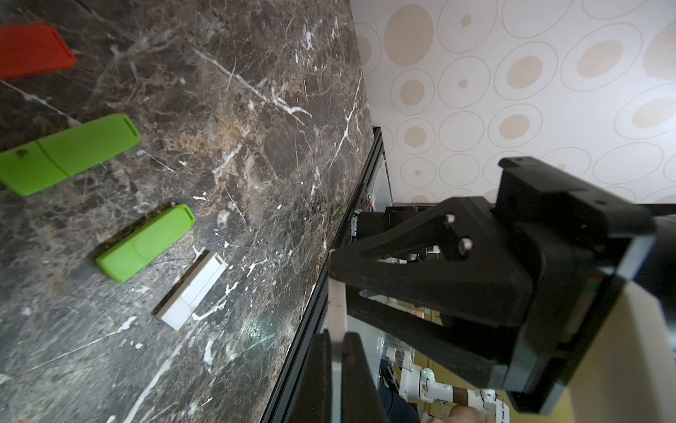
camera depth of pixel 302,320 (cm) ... 33.2
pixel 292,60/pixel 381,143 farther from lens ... pixel 381,143
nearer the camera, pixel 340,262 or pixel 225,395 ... pixel 340,262
